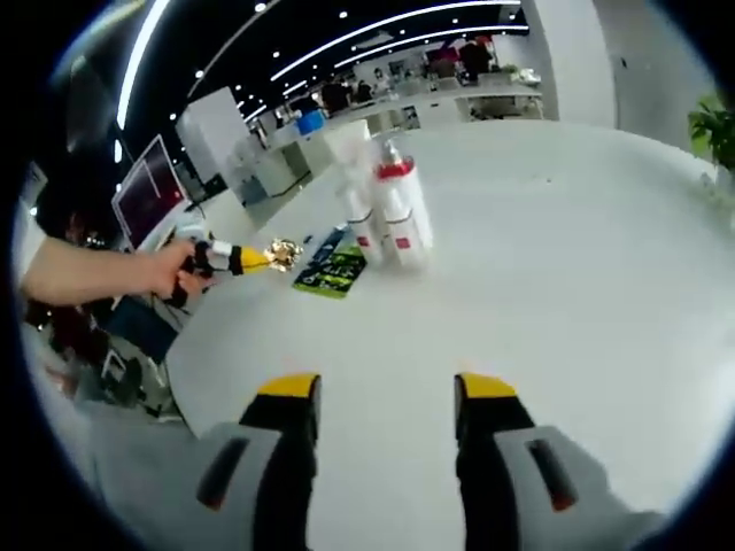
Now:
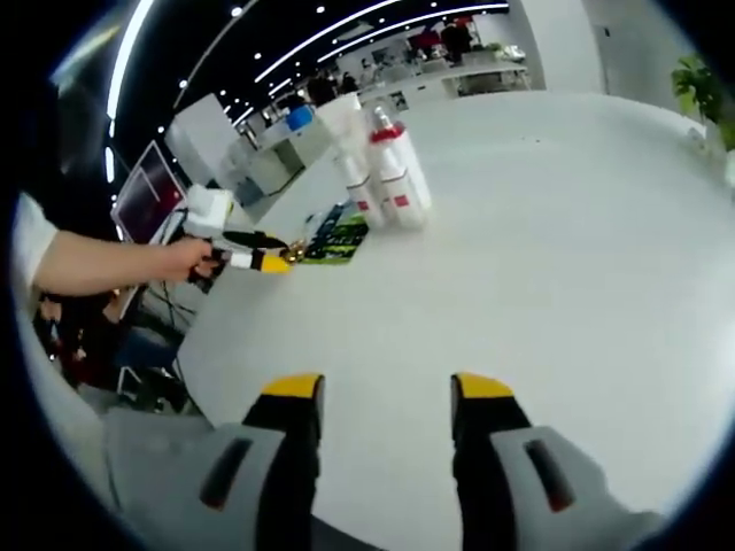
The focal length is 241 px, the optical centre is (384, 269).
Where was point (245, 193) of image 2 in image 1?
[248, 192]
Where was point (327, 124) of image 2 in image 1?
[334, 150]
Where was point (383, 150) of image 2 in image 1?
[388, 190]
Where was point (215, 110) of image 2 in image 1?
[228, 104]
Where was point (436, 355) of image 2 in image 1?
[421, 406]
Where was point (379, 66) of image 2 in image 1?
[395, 78]
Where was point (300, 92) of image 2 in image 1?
[314, 95]
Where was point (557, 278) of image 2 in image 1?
[549, 339]
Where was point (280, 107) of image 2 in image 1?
[293, 108]
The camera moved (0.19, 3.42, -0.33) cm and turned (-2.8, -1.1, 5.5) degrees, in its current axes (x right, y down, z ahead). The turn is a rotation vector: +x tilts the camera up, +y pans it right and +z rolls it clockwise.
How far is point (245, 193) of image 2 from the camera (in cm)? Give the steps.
Match in image 1: (248, 192)
Lens distortion: too large to triangulate
Estimated depth ≈ 365.2 cm
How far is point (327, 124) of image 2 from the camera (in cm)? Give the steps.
Match in image 1: (334, 150)
Lens distortion: too large to triangulate
Estimated depth ≈ 25.1 cm
